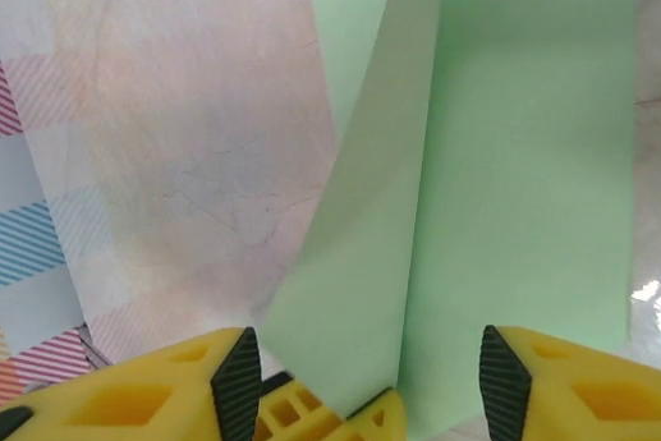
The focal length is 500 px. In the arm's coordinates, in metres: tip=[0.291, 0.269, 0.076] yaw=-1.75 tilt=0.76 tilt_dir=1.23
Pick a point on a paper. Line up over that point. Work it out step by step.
Paper: pixel (524, 221)
Spot straight below the gripper: (536, 227)
Error right in the image ≈ -0.003 m
Error up in the image ≈ 0.000 m
Image right, in the arm's axes = (cos(yaw), sin(yaw)) = (cos(-1.75), sin(-1.75)) = (-0.178, -0.984)
Image up, in the arm's axes = (-sin(yaw), cos(yaw)) = (0.984, -0.178)
Move = error right · image right + error up · image up = -0.003 · (-0.178, -0.984) + 0.000 · (0.984, -0.178) = (0.001, 0.003) m
Target = tip + move = (0.291, 0.269) + (0.001, 0.003) = (0.292, 0.272) m
Length of the move = √(0.001² + 0.003²) = 0.003 m
Lined up already (within 0.02 m)? 0.003 < 0.02, so yes
